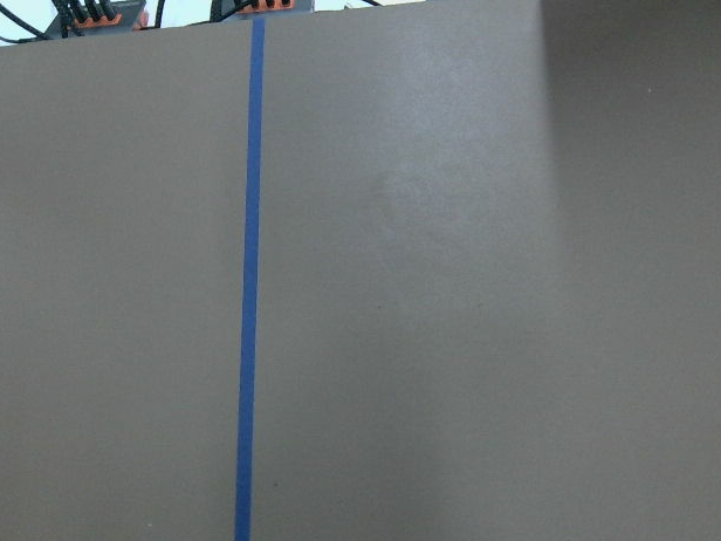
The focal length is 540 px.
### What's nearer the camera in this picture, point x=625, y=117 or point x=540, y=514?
Point x=540, y=514.

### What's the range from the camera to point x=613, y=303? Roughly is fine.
Around 35cm.

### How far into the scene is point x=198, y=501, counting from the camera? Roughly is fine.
Around 35cm.

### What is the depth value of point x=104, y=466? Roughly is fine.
Around 36cm.

